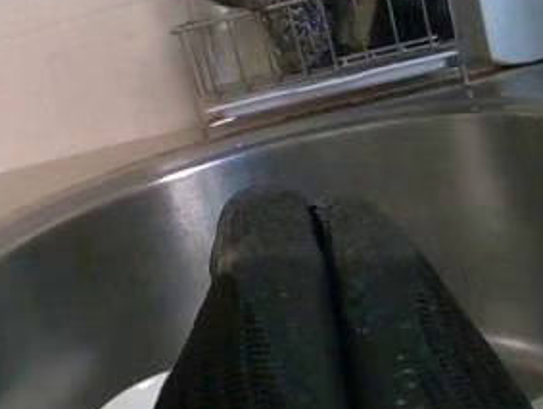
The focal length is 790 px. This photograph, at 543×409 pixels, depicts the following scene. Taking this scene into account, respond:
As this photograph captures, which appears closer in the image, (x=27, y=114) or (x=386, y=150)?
(x=386, y=150)

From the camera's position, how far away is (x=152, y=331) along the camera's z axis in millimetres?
503

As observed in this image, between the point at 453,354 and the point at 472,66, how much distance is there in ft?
1.658

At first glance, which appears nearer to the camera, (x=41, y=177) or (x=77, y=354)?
(x=77, y=354)

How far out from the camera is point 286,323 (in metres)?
0.067

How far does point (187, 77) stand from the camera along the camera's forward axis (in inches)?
24.41

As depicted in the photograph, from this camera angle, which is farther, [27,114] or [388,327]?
[27,114]

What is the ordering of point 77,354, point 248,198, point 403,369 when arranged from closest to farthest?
point 403,369
point 248,198
point 77,354

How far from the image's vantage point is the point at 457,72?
1.746 ft

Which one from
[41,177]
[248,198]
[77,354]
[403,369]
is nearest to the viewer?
[403,369]

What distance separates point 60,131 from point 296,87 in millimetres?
224

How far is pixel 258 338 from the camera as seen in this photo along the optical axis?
0.066m

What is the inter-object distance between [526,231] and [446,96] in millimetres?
110

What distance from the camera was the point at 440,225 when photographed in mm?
501

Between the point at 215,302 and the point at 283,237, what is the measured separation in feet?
0.035

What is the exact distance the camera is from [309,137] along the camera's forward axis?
0.529 metres

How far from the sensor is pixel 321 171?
527mm

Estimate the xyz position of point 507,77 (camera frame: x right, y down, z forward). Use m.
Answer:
(0.158, -0.085, 0.518)

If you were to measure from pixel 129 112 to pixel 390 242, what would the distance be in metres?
0.579

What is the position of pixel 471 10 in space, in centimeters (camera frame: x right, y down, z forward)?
(14.2, -13.8, 54.6)

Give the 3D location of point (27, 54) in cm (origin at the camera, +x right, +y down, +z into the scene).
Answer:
(-20.2, -12.4, 63.3)

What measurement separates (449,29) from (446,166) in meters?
0.103

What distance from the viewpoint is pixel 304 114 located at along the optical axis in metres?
0.550
